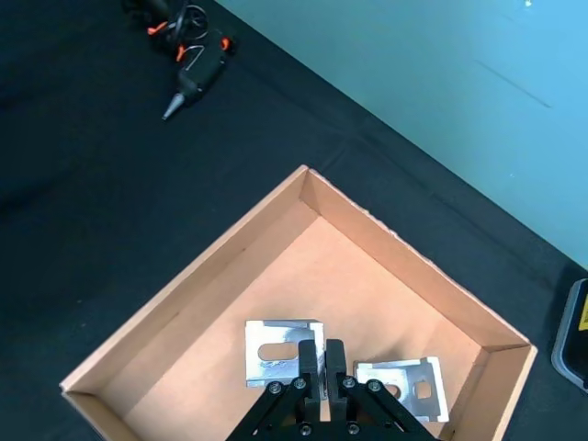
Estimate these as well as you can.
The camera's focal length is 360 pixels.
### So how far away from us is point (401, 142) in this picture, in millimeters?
346 mm

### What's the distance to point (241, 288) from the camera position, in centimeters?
25.6 cm

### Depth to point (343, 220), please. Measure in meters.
0.280 m

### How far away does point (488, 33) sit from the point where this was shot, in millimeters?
485 mm

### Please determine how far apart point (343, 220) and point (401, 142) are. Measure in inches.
4.7 in

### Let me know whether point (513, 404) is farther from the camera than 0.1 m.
Yes

